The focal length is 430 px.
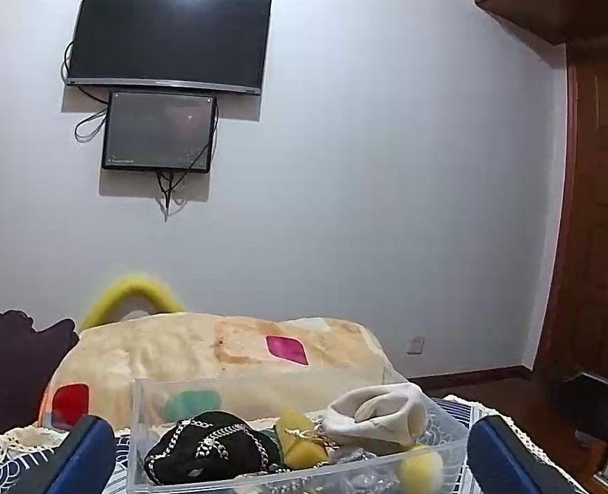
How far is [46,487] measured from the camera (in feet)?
0.218

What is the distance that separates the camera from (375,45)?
5.692 ft

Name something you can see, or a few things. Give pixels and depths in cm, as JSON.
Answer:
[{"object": "cream cloth", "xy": [379, 416], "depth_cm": 33.6}, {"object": "wooden door", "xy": [604, 211], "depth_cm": 183.2}, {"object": "yellow ball", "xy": [422, 469], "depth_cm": 27.6}, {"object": "beige blanket", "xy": [222, 356], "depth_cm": 79.3}, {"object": "TV", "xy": [171, 36], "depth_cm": 140.0}, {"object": "black chained pouch", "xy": [209, 452], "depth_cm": 26.1}]

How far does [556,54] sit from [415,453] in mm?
2707

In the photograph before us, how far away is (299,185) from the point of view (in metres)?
1.711

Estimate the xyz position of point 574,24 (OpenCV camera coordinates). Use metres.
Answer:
(1.462, -1.266, 1.760)

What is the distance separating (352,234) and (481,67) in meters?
1.139

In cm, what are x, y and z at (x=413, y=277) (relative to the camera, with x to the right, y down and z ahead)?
(51.3, 13.6, 195.0)

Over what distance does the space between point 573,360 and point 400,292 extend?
110.2cm

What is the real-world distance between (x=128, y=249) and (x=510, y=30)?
224.0cm

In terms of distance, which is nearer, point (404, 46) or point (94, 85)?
point (94, 85)

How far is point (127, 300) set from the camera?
59.97 inches

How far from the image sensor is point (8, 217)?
4.407ft

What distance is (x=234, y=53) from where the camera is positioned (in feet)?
4.884

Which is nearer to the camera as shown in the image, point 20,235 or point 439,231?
point 20,235

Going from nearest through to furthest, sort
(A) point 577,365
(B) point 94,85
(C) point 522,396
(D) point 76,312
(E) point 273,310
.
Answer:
(B) point 94,85, (D) point 76,312, (E) point 273,310, (A) point 577,365, (C) point 522,396

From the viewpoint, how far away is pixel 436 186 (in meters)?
1.921

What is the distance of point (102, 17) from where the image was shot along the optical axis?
1303mm
